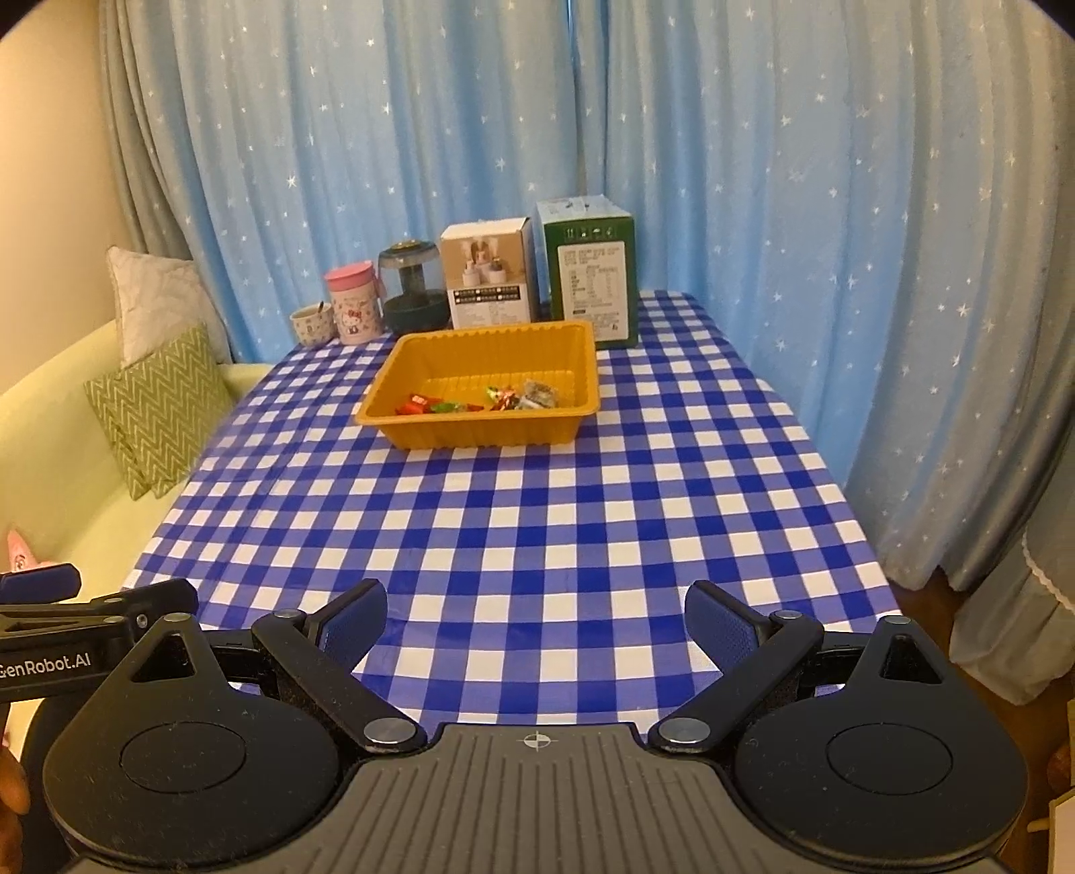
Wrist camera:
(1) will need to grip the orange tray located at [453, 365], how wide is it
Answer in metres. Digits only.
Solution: 0.273
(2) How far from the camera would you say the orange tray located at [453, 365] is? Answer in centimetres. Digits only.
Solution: 69.8
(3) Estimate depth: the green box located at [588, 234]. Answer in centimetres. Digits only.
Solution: 63.6
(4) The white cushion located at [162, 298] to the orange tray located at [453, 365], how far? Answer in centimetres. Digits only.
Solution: 115.6
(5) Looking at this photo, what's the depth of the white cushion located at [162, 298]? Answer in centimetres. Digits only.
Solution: 114.4
